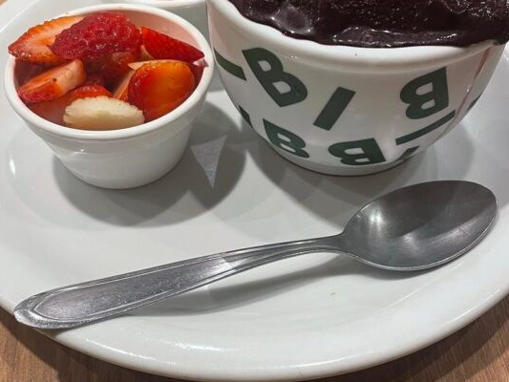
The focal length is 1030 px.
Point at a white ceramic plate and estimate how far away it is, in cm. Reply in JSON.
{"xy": [222, 213], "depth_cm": 38.6}
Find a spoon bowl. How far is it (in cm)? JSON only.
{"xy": [419, 225], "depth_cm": 36.5}
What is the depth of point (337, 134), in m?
0.36
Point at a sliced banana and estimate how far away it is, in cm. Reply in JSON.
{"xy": [101, 114], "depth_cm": 36.7}
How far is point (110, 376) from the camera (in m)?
0.35
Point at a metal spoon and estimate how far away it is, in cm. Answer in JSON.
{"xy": [367, 240], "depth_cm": 36.4}
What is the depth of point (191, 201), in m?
0.39
